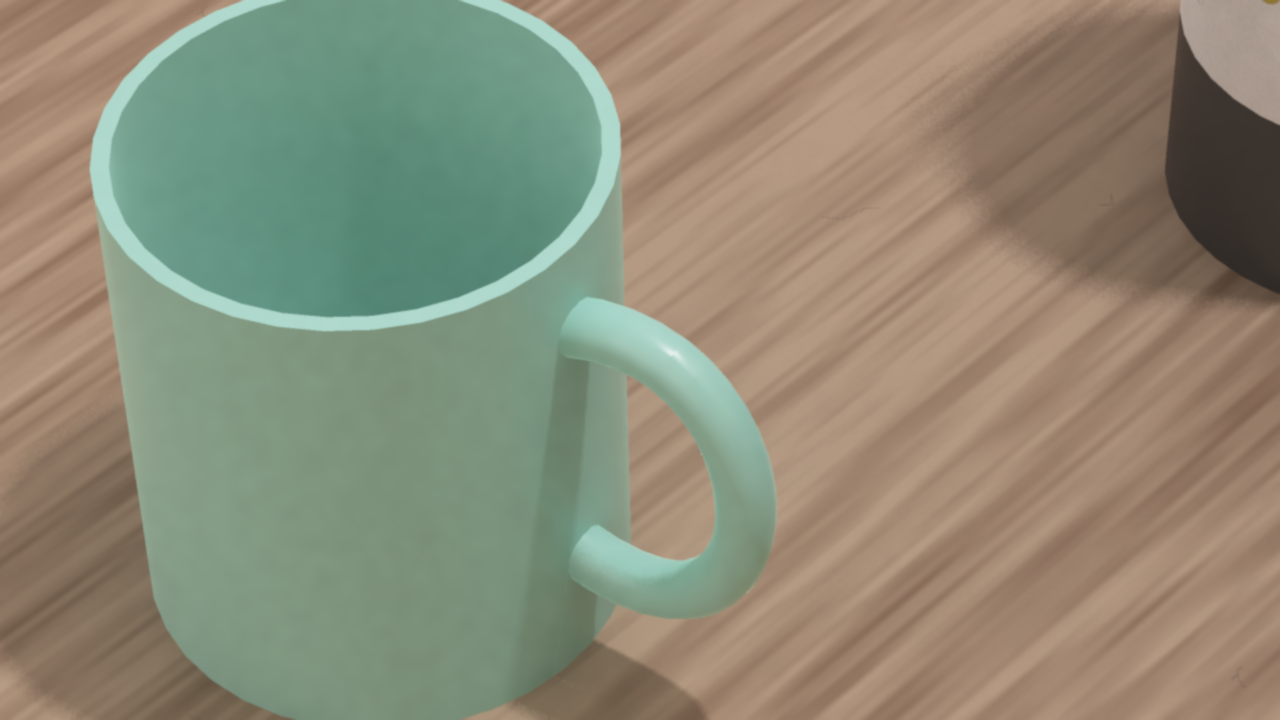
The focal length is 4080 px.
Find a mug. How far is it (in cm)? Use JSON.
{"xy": [405, 435], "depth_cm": 64.1}
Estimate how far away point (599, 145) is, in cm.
66.3
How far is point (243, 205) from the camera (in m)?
0.706
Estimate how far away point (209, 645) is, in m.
0.692
